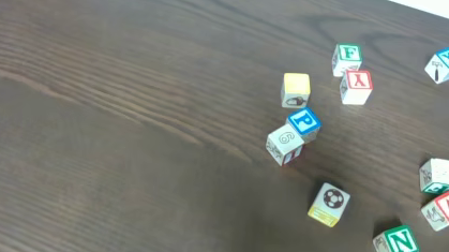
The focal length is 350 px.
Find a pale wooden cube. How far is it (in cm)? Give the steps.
Location: (332, 198)
Endpoints: (321, 221), (338, 189)
Apparent span = sqrt((338 - 321)^2 + (221 - 189)^2) = 36 px
Actual span: about 3.8 cm
Depth = focal length * actual span / apparent span = 350 * 3.8 / 36 = 36.9 cm
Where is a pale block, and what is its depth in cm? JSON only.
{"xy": [447, 62], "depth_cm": 45.8}
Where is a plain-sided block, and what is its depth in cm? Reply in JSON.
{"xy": [437, 171], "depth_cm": 38.3}
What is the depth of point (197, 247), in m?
0.353
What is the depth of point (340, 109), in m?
0.444
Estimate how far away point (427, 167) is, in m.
0.396
